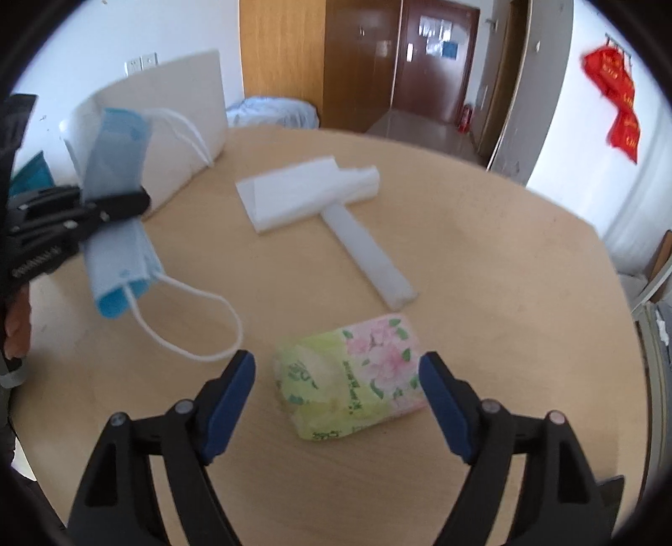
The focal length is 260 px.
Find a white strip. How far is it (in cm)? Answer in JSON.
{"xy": [370, 257], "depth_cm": 18.2}
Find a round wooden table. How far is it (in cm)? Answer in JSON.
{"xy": [503, 260], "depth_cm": 19.6}
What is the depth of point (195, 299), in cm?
16.0
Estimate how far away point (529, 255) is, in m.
0.20
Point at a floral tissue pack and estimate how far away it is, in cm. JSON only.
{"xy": [348, 377], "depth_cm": 12.9}
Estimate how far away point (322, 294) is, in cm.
16.7
